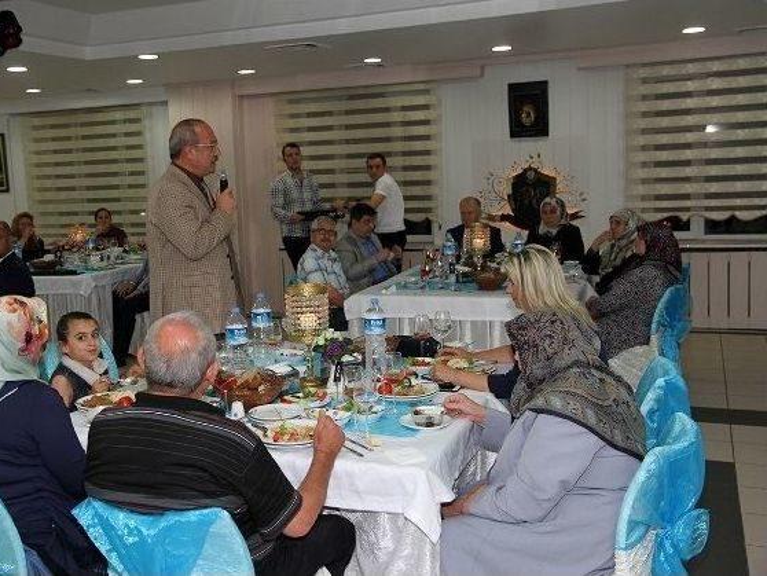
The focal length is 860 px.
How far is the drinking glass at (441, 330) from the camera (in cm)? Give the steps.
Endpoints: (438, 311), (442, 349)
True size: about 15.2 cm
Apparent size = sqrt((442 - 438)^2 + (349 - 311)^2) = 38 px
Distance from the camera = focal length * true size / apparent size = 860 * 15.2 / 38 = 344.0 cm
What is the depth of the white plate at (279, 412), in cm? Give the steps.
Endpoints: (247, 415), (304, 409)
True size: about 17.5 cm
Apparent size = sqrt((304 - 247)^2 + (415 - 409)^2) = 57 px
Distance from the camera = focal length * true size / apparent size = 860 * 17.5 / 57 = 264.0 cm
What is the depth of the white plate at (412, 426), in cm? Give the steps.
Endpoints: (399, 420), (452, 421)
True size: about 15.4 cm
Apparent size = sqrt((452 - 399)^2 + (421 - 420)^2) = 53 px
Distance from the camera = focal length * true size / apparent size = 860 * 15.4 / 53 = 249.9 cm
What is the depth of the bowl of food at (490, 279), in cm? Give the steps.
Endpoints: (475, 279), (506, 279)
True size: about 19.1 cm
Apparent size = 506 - 475 = 31 px
Distance from the camera = focal length * true size / apparent size = 860 * 19.1 / 31 = 529.9 cm
